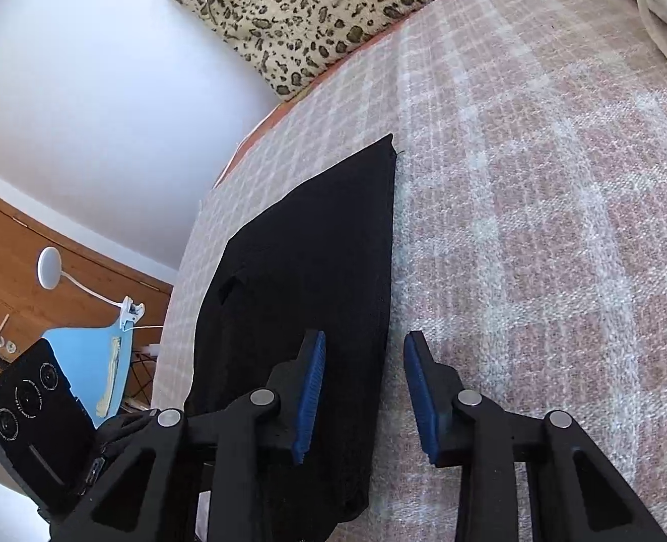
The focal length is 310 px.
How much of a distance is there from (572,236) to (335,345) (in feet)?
0.363

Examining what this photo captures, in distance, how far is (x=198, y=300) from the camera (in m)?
0.408

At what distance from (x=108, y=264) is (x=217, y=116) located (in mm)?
1383

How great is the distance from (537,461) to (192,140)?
2.933 ft

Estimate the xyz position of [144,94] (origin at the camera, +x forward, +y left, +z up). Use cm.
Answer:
(56.5, 47.6, 42.0)

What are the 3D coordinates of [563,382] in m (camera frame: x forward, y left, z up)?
(0.077, -0.075, -0.038)

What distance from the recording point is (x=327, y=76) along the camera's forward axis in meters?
0.386

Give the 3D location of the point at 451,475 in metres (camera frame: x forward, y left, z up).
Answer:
(0.093, -0.043, -0.079)

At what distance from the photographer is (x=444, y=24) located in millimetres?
205

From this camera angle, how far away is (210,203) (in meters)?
0.607

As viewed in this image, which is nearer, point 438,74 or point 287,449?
point 287,449

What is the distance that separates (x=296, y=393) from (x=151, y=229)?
1.506 m

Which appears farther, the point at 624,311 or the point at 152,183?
the point at 152,183

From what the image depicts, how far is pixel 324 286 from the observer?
0.160 metres

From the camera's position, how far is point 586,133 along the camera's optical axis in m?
0.092

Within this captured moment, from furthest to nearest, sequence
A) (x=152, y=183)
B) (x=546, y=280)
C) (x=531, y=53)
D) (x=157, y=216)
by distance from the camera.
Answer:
1. (x=157, y=216)
2. (x=152, y=183)
3. (x=531, y=53)
4. (x=546, y=280)

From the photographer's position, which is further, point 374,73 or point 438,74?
point 374,73

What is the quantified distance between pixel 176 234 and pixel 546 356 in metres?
1.480

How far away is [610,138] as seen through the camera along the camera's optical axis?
0.082m

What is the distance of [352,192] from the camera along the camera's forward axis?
0.181 metres

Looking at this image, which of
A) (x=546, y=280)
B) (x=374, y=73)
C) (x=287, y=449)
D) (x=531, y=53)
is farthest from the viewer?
(x=374, y=73)

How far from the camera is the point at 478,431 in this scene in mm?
64

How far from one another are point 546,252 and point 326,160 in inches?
8.04
